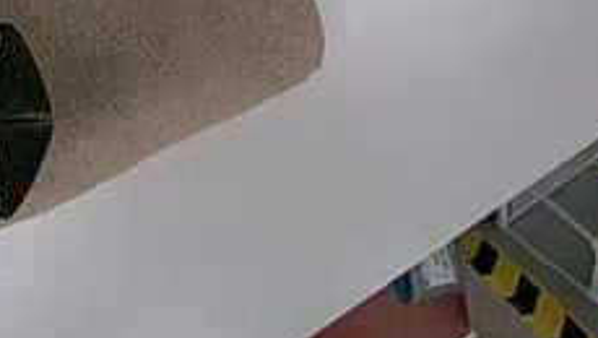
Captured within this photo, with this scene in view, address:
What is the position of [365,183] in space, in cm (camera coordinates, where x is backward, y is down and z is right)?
(-39.7, 0.9, 4.4)

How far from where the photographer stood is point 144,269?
0.340 m

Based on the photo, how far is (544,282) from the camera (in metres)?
2.080

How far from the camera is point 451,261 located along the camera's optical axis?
2.078m

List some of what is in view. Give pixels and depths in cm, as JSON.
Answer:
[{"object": "towel", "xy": [175, 14], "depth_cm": 21.9}]

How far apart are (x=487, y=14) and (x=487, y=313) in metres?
2.273

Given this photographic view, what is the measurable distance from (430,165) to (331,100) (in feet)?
0.398

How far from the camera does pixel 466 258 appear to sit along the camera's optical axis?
2.284 m

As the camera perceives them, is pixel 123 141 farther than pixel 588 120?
No

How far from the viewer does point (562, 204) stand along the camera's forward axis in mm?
2241

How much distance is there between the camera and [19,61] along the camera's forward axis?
16.7 centimetres

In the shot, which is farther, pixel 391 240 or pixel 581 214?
pixel 581 214

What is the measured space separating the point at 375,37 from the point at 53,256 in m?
0.216

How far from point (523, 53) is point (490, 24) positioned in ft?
0.165

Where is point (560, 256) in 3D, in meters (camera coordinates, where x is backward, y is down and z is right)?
(-2.117, 0.299, 0.910)

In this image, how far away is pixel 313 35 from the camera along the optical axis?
250 millimetres

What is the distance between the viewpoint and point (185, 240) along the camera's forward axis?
0.344m

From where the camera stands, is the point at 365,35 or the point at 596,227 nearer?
the point at 365,35
